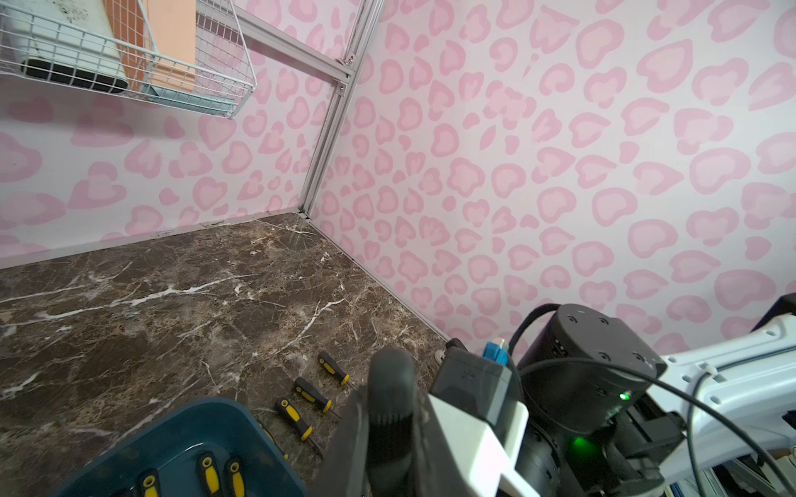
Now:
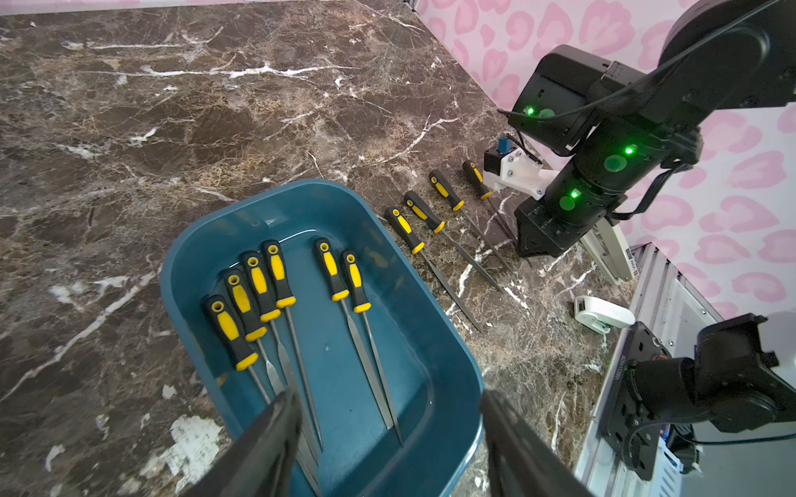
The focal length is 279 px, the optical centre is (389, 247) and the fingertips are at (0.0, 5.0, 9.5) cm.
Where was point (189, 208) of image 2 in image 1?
[57, 456]
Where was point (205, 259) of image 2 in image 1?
out of view
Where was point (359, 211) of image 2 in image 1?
[243, 422]
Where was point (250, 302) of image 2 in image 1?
out of view
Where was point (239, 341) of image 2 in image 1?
out of view
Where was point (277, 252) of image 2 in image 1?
[153, 484]
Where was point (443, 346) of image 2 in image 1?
out of view
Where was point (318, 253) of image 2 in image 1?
[200, 469]
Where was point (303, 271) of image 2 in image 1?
[182, 492]
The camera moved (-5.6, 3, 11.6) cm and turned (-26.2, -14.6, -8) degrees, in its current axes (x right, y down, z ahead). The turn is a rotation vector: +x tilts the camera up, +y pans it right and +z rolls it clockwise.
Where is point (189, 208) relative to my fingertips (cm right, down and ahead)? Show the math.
In image 1: (57, 456)
Lens distortion: small, but non-square pixels can throw off triangulation
Depth by eye ≈ 26.6 cm
Right of the camera ≈ -19.0 cm
Down from the camera ≈ -3.5 cm
Offset = (right, down, depth) − fingertips = (-19.0, -3.5, 26.6) − (0.0, 5.0, 9.5) = (-19.0, -8.5, 17.1) cm
Between the fingers? no
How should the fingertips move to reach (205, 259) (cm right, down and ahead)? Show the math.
In image 1: out of view, so can't triangulate
Depth by eye ≈ 22.1 cm
Right of the camera = (x − centre x) × depth / focal length = (205 − 389) × 22.1 / 279 = -14.6 cm
Down from the camera = (y − centre y) × depth / focal length = (259 − 247) × 22.1 / 279 = 1.0 cm
Offset = (right, down, depth) − fingertips = (-14.6, 1.0, 22.1) − (0.0, 5.0, 9.5) = (-14.6, -4.0, 12.6) cm
Between the fingers? no
